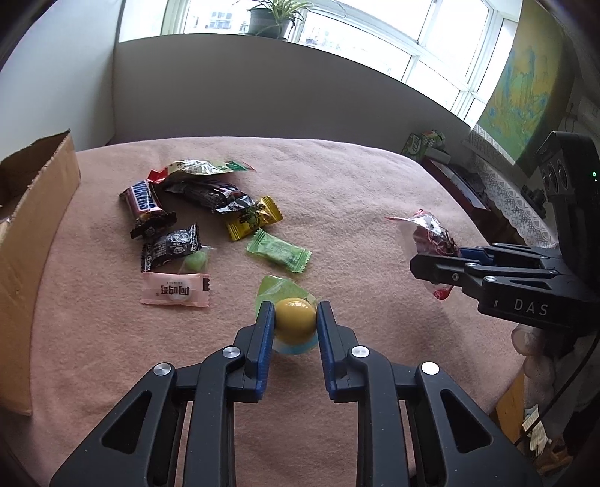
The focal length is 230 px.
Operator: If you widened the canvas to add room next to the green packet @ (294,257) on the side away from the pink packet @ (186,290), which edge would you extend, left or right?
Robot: Right
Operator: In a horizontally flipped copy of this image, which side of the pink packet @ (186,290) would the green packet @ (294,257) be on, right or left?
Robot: Left
